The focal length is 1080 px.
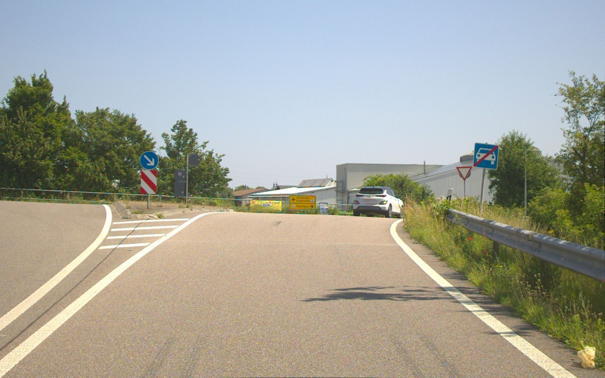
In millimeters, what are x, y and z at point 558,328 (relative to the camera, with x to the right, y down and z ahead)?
(2361, 1303, 9865)

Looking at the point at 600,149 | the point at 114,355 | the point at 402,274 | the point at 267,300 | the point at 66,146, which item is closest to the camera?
the point at 114,355

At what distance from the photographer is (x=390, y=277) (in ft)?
49.6

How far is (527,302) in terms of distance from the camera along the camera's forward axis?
11317 mm

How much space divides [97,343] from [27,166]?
2597 inches

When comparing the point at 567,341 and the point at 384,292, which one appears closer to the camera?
the point at 567,341

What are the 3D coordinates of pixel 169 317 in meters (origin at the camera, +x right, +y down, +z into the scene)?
(-1.32, 1.33, 10.91)

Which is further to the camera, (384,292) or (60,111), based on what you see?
(60,111)

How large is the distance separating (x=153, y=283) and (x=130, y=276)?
2.86ft

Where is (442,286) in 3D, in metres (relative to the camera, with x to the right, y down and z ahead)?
(1.86, 1.32, 14.19)

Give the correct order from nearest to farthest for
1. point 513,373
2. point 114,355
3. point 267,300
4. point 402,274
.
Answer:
point 513,373, point 114,355, point 267,300, point 402,274

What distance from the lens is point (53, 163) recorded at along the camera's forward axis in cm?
7210

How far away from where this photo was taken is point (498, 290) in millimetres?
12907

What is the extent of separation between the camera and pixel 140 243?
21.0 meters

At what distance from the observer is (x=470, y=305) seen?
12167 mm

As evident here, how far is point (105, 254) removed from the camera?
18.5 meters

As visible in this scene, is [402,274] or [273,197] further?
[273,197]

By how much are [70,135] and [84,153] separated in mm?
1940

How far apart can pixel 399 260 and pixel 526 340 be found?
828cm

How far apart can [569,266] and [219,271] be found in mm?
5569

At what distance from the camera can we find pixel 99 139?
75313 millimetres

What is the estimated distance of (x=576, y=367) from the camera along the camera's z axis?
8352mm

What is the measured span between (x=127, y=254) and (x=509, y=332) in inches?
386
